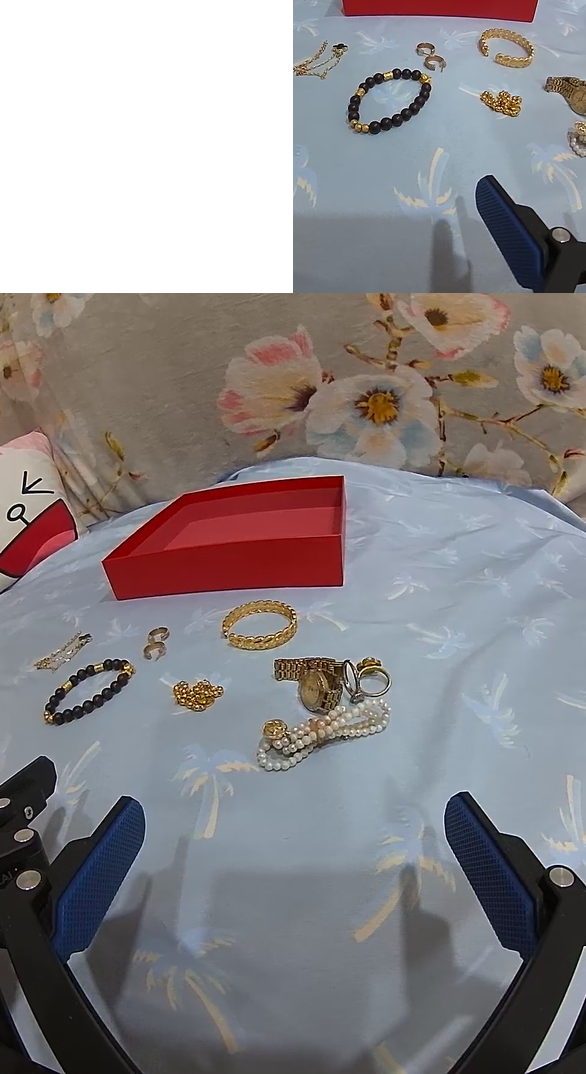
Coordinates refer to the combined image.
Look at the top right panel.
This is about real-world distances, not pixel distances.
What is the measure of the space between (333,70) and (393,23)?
0.332ft

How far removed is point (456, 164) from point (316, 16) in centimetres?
25.4

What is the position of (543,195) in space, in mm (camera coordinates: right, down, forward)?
(67, 32, 163)

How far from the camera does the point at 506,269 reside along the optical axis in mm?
133

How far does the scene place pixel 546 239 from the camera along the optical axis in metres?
0.082

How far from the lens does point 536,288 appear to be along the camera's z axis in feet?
0.236

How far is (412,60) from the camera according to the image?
0.764 feet

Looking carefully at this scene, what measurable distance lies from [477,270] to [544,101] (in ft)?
0.478

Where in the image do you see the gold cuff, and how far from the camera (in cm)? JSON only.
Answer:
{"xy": [507, 52], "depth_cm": 25.7}

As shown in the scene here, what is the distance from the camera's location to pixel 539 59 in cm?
25.6

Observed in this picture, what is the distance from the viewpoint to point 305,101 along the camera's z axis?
0.187 m

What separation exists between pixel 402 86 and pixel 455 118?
0.051m

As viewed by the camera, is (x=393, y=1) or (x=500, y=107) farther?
(x=393, y=1)

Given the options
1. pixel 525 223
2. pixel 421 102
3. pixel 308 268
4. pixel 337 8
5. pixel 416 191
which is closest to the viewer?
pixel 525 223

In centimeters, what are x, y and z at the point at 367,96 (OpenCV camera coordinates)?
(-5.5, -3.8, 19.9)

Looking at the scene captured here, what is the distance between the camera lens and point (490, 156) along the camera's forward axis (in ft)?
0.579

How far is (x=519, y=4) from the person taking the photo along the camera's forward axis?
11.27 inches

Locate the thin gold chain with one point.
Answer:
[321,67]

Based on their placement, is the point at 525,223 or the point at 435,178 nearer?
the point at 525,223

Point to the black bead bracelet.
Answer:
(390, 101)
